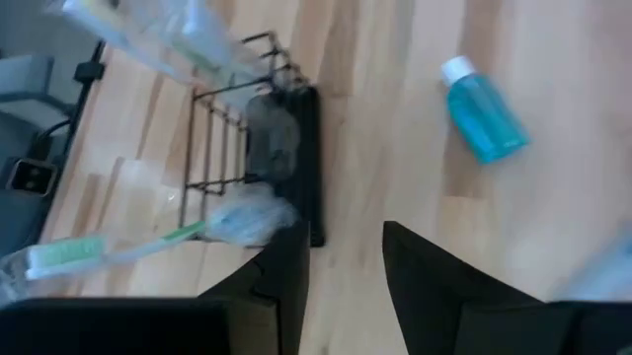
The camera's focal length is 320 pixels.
Give me the range from the camera to the spot at (558, 119). (in inches) Tell me briefly.

The estimated depth of the spot at (558, 119) from the camera is 9.7 inches.

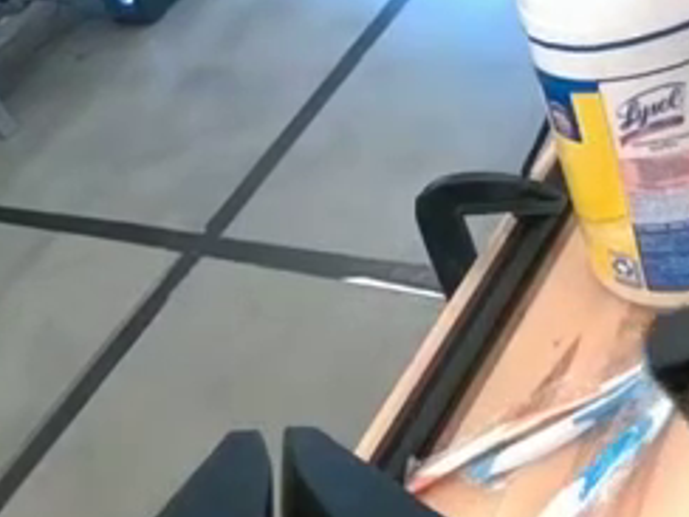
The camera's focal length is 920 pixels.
Give me the range from the camera to the spot at (506, 125). (in inches) Tell me briefly.

The estimated depth of the spot at (506, 125) from the camera is 90.5 inches.

